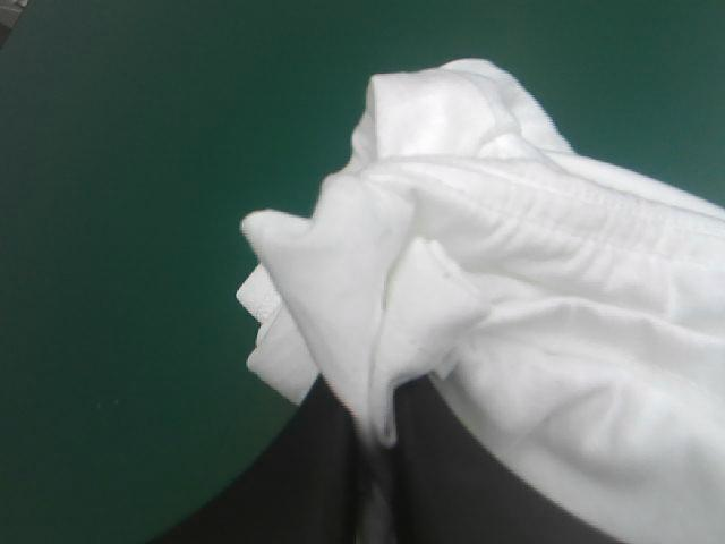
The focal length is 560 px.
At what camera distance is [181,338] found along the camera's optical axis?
266 mm

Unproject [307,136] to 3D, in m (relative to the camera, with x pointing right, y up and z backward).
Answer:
(-0.026, 0.052, -0.268)

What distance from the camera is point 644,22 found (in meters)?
0.206

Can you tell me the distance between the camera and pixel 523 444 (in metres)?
0.110

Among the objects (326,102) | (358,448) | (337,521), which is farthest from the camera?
(326,102)

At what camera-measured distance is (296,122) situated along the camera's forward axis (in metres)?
0.274

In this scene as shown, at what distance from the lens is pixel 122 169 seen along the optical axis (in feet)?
1.085

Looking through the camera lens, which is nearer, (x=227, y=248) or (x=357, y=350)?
(x=357, y=350)

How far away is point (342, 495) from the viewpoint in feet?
0.242

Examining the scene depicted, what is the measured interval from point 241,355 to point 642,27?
8.05 inches

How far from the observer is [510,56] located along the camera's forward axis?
22.8 cm

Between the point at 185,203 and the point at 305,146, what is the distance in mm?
76

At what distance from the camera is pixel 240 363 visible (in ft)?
0.805

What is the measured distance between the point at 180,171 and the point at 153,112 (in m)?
0.054

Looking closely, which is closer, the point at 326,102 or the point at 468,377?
the point at 468,377

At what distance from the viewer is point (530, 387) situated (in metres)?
0.109

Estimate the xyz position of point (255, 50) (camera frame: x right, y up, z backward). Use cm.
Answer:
(-5.8, 10.7, -30.7)

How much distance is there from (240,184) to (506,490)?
232 millimetres

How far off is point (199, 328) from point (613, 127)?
0.194 meters

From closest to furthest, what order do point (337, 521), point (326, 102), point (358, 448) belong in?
point (337, 521)
point (358, 448)
point (326, 102)

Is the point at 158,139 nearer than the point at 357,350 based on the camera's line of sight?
No

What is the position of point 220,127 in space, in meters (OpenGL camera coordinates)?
(-0.075, 0.063, -0.300)
